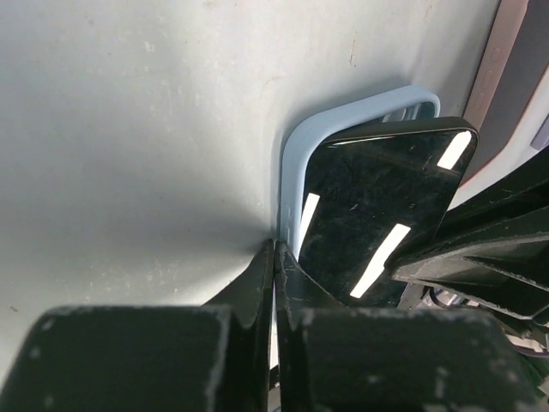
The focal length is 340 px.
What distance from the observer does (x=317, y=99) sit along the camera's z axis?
4.56 inches

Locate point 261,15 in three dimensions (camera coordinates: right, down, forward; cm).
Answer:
(-0.4, -4.9, 8.4)

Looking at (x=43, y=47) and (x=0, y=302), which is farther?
(x=0, y=302)

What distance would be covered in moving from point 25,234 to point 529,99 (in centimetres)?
30.0

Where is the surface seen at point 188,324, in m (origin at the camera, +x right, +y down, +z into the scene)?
(-0.009, 0.012, 0.034)

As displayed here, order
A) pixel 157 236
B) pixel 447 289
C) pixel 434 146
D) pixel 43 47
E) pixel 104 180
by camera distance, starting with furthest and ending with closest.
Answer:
pixel 447 289 → pixel 434 146 → pixel 157 236 → pixel 104 180 → pixel 43 47

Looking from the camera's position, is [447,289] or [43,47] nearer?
[43,47]

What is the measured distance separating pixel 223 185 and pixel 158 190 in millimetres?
22

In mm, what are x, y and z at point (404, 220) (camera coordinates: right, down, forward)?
(58, 5, 154)

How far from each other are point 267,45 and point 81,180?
59 mm

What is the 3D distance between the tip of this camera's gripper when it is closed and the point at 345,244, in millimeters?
34

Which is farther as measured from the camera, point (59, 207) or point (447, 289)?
point (447, 289)

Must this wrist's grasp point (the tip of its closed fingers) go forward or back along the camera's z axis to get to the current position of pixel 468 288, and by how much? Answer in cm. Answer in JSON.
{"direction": "forward", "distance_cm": 3.2}

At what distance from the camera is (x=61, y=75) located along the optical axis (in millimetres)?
65

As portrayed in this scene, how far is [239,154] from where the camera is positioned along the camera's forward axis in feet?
0.352

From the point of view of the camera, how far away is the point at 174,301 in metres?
0.130

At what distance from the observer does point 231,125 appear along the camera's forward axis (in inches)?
3.87

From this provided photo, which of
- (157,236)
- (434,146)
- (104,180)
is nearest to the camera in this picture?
(104,180)

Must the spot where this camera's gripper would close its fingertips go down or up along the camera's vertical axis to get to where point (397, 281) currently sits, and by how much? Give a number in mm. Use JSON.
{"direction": "down", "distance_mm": 24}

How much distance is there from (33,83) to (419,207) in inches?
5.59

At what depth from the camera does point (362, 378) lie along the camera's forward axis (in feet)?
0.099

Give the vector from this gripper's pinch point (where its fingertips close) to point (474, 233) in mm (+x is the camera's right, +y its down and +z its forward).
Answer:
(97, -6, 10)

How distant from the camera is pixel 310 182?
0.124 m

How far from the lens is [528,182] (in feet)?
0.523

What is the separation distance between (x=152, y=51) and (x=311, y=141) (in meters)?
0.056

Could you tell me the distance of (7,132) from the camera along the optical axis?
6.5 cm
